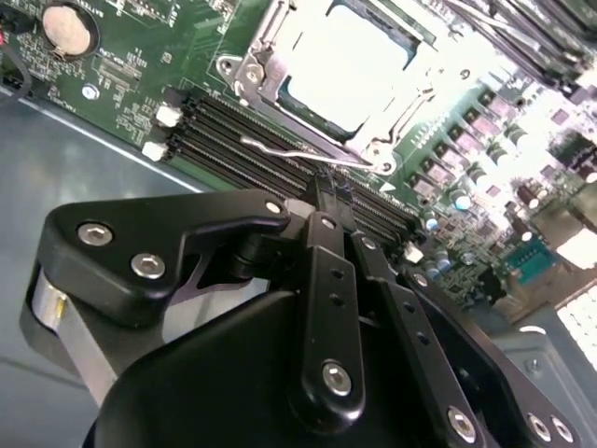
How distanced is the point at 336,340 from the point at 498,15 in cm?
15.6

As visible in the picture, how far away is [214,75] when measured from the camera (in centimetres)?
17.3

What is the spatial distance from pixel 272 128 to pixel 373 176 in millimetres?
60

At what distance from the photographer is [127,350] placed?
6.7 cm

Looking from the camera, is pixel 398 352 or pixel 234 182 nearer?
pixel 398 352

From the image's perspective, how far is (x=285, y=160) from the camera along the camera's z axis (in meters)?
0.194

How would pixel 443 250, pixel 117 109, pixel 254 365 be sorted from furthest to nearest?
1. pixel 443 250
2. pixel 117 109
3. pixel 254 365

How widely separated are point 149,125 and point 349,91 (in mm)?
102

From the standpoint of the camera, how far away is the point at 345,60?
0.160m

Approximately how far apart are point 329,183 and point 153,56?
0.332 feet

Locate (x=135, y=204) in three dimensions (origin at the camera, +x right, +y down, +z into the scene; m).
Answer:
(-0.037, -0.004, 0.085)

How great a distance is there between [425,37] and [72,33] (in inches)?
6.05

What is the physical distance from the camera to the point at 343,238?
0.124m

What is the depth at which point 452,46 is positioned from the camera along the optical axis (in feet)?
0.525

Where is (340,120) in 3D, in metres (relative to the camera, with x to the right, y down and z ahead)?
(0.021, -0.048, 0.175)

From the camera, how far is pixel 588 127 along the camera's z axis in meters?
0.179

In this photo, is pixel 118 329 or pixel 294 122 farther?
pixel 294 122

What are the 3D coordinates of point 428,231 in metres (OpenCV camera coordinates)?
(0.075, 0.006, 0.211)

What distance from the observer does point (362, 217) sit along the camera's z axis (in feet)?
0.693

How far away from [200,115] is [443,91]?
116mm

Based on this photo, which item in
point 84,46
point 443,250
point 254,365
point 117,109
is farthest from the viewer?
point 443,250

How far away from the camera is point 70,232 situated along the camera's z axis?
7.0 centimetres

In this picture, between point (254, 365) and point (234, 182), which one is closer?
point (254, 365)
